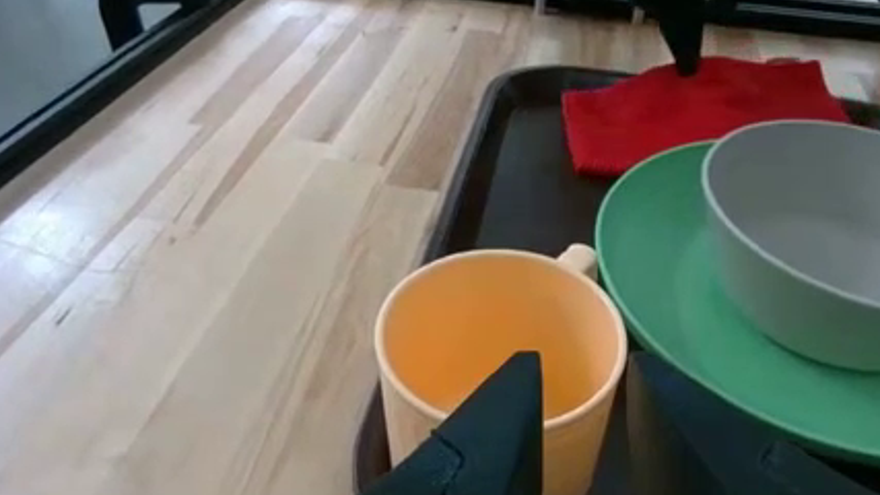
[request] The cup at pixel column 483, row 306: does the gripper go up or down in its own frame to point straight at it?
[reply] down
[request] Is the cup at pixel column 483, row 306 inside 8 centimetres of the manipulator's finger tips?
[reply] no
